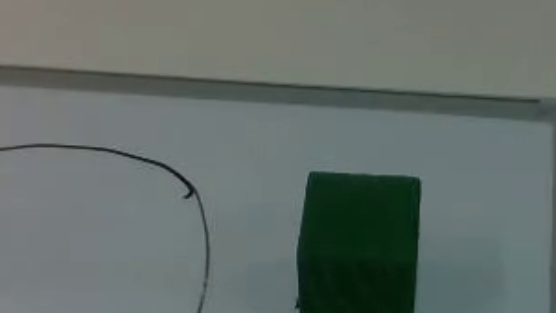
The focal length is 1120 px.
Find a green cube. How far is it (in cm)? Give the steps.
Pixel: (359, 256)
Edges: (297, 252), (416, 257)
Size in the image = sqrt((416 - 297)^2 + (257 - 252)^2) = 119 px
True size: about 4.8 cm
Depth = focal length * true size / size in the image = 1120 * 4.8 / 119 = 45.2 cm
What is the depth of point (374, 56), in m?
0.626
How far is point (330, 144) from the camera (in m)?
0.572
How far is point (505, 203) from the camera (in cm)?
54.3
